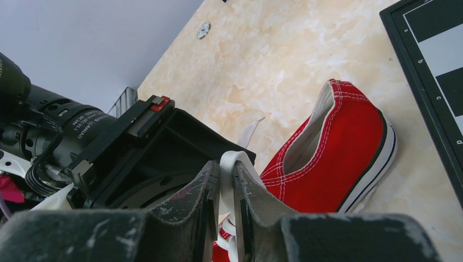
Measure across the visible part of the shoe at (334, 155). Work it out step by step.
Actual span ≈ 8.0 cm
Endpoints: (297, 129), (376, 184)
Span in pixels = √((376 - 297)² + (184 - 129)²) = 96 px
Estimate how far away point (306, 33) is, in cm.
31.1
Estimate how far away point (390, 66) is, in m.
0.225
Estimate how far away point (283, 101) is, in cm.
29.9
